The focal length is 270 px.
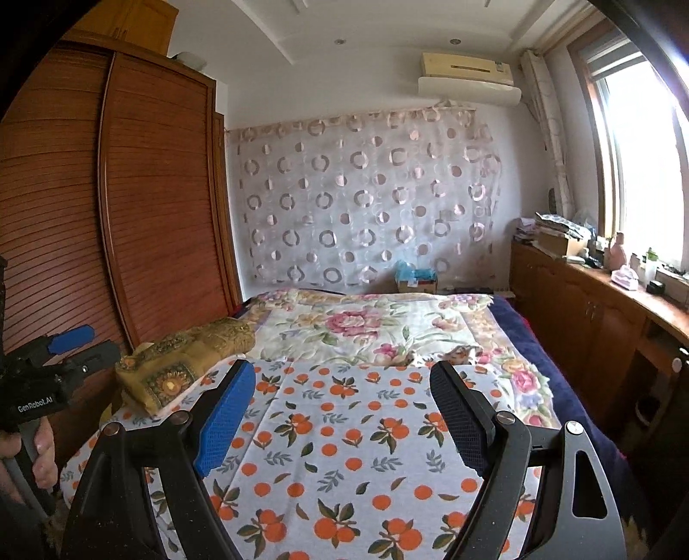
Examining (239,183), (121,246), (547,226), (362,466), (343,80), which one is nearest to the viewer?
(362,466)

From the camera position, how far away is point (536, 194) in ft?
5.56

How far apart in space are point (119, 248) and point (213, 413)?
0.97 meters

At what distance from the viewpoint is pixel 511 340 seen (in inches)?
37.07

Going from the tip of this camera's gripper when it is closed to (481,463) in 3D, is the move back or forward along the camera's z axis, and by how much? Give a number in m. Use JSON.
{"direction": "back", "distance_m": 0.065}

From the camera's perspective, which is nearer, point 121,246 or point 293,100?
point 121,246

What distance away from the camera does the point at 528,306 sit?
1.64 meters

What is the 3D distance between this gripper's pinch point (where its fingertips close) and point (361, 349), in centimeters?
90.8

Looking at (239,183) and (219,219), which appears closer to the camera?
(219,219)

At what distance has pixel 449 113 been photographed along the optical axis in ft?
5.28

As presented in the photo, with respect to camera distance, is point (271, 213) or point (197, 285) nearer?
point (197, 285)

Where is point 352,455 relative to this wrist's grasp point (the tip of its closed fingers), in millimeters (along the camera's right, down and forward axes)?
(11, 167, 166)

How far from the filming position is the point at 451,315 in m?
1.22

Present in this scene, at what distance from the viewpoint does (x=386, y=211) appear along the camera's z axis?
1984 mm

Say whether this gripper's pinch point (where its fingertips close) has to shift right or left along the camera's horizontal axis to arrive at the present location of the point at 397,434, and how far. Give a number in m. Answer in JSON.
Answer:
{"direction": "right", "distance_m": 0.074}

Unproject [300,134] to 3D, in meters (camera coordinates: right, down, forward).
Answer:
(-0.344, -1.310, 1.867)

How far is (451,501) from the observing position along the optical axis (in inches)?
8.23

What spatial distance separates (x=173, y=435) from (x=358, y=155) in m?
2.13

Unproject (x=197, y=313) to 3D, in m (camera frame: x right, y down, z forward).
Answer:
(-0.683, 0.087, 1.120)

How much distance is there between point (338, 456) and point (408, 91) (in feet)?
7.56

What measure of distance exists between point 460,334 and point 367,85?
197.8cm

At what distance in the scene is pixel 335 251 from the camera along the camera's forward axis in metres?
2.15

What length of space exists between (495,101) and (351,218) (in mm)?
1614

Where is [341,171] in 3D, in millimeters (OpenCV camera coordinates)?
(-10, -964, 1927)

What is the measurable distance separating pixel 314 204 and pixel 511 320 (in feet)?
5.40

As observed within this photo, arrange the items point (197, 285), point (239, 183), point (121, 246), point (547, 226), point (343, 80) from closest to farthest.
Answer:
1. point (121, 246)
2. point (197, 285)
3. point (547, 226)
4. point (343, 80)
5. point (239, 183)

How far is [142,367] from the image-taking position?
1.227 feet
